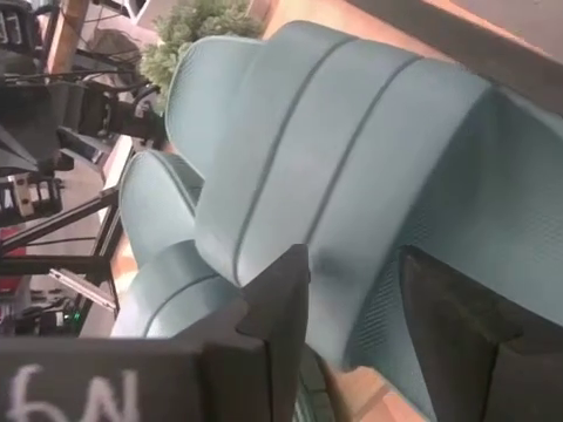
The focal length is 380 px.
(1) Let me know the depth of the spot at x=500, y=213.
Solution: The spot at x=500, y=213 sits about 10.1 centimetres away.
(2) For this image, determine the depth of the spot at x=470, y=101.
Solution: Estimated at 9.1 centimetres.
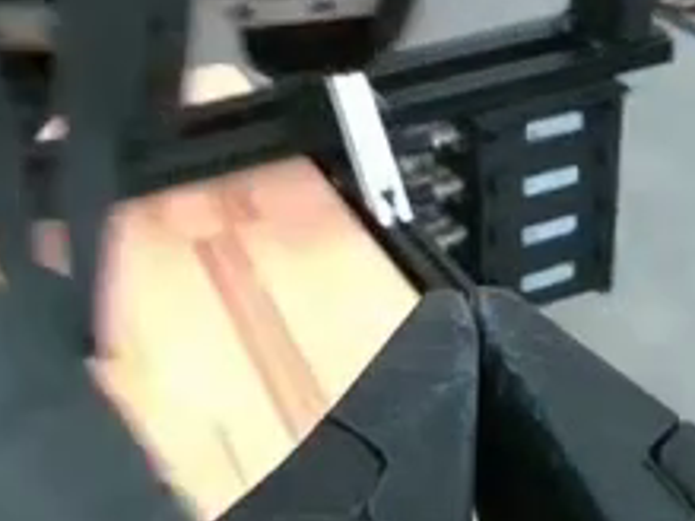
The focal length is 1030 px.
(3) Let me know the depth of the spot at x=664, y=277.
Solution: The spot at x=664, y=277 sits about 190.2 centimetres away.
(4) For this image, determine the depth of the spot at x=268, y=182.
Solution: Estimated at 65.7 centimetres.
